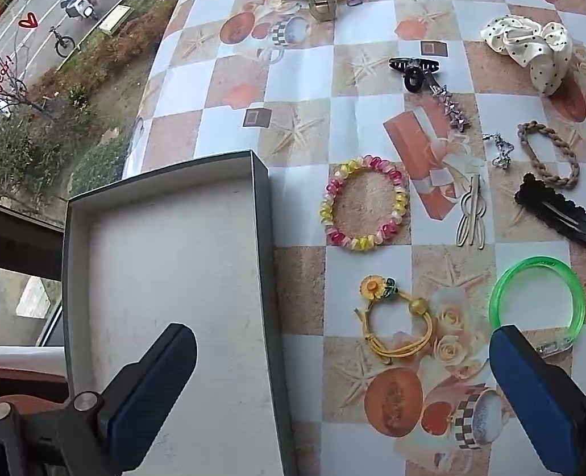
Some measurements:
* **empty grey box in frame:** True
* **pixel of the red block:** Not in this picture
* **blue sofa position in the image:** Not in view
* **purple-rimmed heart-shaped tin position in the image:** Can't see any purple-rimmed heart-shaped tin
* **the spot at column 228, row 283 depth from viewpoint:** 273 mm
